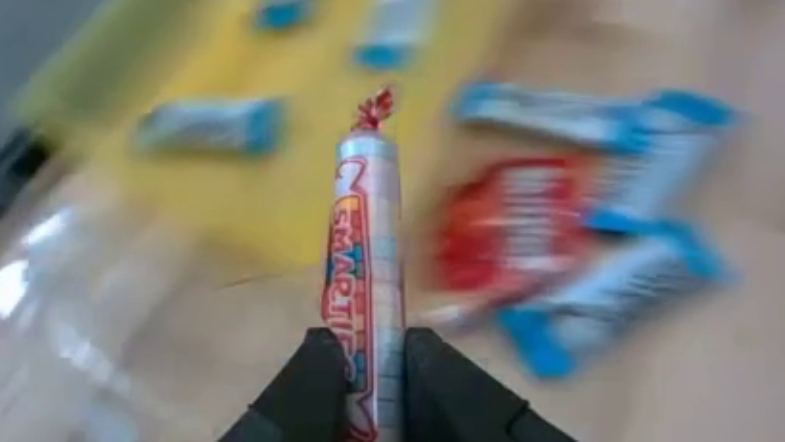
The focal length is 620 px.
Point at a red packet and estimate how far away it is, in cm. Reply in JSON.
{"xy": [510, 243], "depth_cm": 29.2}
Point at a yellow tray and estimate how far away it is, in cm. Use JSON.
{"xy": [171, 44], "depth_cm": 42.5}
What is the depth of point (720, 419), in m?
0.24
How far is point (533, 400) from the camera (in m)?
0.26
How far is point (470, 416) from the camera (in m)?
0.07
